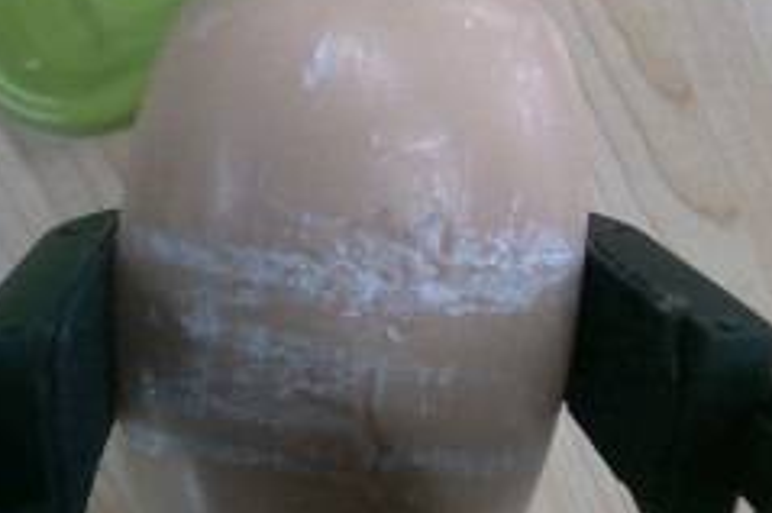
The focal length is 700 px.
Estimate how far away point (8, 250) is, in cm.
15.4
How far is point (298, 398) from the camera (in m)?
0.068
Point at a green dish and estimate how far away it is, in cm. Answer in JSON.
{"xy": [46, 20], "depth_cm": 11.6}
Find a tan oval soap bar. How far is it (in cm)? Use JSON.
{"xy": [356, 214], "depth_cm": 6.4}
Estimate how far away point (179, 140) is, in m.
0.068
